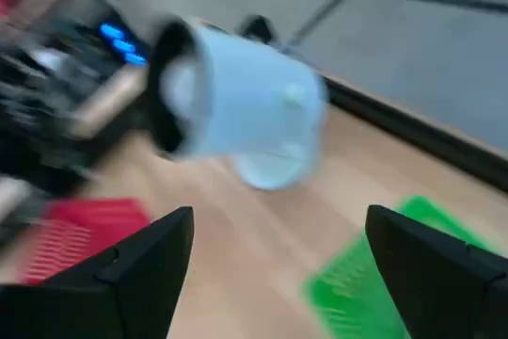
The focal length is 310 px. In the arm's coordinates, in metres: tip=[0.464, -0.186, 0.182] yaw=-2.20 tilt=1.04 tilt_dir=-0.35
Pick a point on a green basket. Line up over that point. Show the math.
Green basket: pixel (346, 291)
Spot straight below the gripper: (365, 312)
Error right in the image ≈ -0.009 m
Error up in the image ≈ 0.012 m
Image right, in the arm's axes = (cos(yaw), sin(yaw)) = (cos(-2.20), sin(-2.20)) = (-0.589, -0.808)
Image up, in the arm's axes = (-sin(yaw), cos(yaw)) = (0.808, -0.589)
Move = error right * image right + error up * image up = -0.009 * (-0.589, -0.808) + 0.012 * (0.808, -0.589) = (0.015, 0.000) m
Target = tip + move = (0.464, -0.186) + (0.015, 0.000) = (0.479, -0.186) m
Length of the move = sqrt(0.015^2 + 0.000^2) = 0.015 m
Lined up before moving (within 0.02 m)? 0.015 < 0.02, so yes
